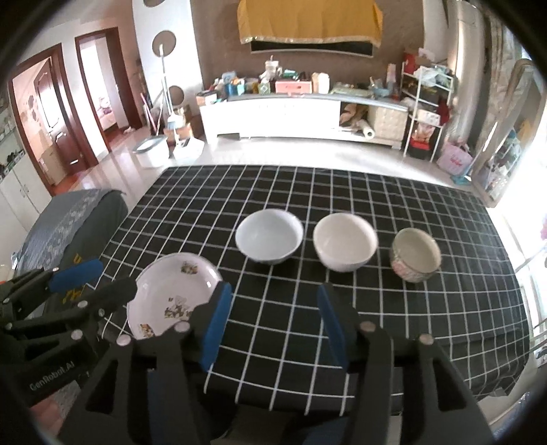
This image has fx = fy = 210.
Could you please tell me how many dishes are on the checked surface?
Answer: Four dishes
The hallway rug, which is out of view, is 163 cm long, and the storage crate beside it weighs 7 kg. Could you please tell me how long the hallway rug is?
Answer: 163 cm
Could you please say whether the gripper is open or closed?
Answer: It is open
camera distance: the spot at <415, 255> less than point <255, 117>? True or false?
Answer: True.
Estimate the camera's range to the black checked table at <444, 308>. [cm]
Answer: 27.9 centimetres.
Straight-line distance, point <240, 404> to the large white bowl at <268, 235> (cm)?
Answer: 30.0 centimetres.
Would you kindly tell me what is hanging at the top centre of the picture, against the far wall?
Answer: It is a yellow cloth draped over a dark, screen-like panel.
